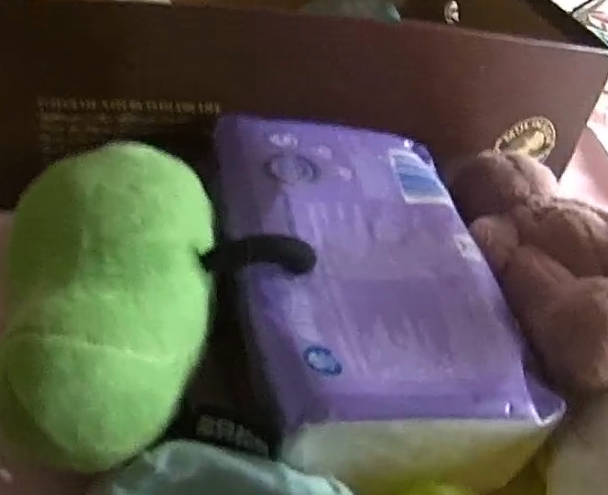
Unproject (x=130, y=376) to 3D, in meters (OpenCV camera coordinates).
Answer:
(-0.044, 0.032, 0.166)

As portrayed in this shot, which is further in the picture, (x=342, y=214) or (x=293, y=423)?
(x=342, y=214)

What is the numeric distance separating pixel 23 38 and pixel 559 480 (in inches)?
9.78

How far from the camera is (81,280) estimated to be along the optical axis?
0.591 ft

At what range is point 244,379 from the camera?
0.678 ft

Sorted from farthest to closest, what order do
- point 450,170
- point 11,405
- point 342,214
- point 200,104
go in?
point 450,170 → point 200,104 → point 342,214 → point 11,405

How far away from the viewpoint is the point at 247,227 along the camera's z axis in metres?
0.233

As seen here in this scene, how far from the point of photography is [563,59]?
32.6cm

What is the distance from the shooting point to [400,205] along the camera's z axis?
258mm

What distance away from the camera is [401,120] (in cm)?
31.3

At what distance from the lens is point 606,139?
512 mm

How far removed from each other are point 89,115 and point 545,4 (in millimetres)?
285

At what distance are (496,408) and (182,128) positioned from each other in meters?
0.171

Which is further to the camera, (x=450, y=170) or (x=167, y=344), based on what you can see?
(x=450, y=170)

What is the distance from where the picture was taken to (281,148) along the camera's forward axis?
0.868ft

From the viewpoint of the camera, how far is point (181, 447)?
0.582 feet

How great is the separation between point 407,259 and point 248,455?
0.091 meters

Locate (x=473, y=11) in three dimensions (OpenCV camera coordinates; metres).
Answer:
(0.124, -0.171, 0.459)

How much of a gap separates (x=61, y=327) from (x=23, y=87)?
13.7 cm

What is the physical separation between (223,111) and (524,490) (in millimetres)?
189

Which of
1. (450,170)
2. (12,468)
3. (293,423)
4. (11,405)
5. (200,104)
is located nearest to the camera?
(11,405)

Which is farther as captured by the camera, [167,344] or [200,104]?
[200,104]

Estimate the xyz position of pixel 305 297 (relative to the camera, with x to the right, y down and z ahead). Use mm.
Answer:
(0, 16, 214)
